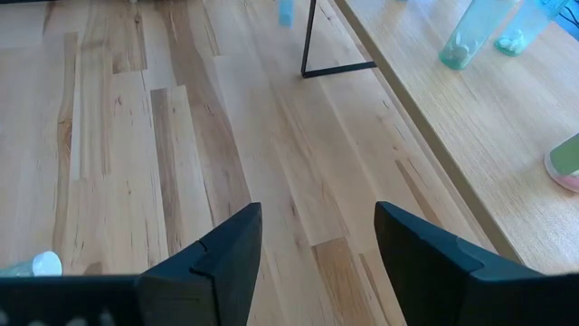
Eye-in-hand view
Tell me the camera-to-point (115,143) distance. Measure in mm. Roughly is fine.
331 millimetres

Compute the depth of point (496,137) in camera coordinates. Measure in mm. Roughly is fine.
198 millimetres

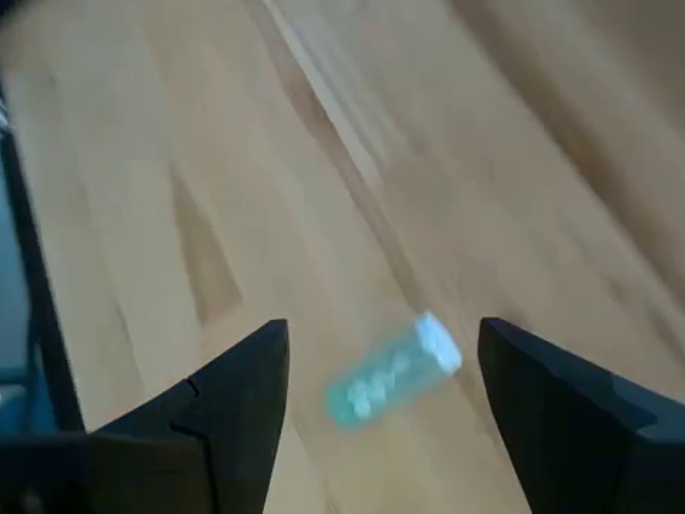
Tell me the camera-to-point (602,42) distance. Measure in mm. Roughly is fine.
222 millimetres

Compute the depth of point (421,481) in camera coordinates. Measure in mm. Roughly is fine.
210 millimetres

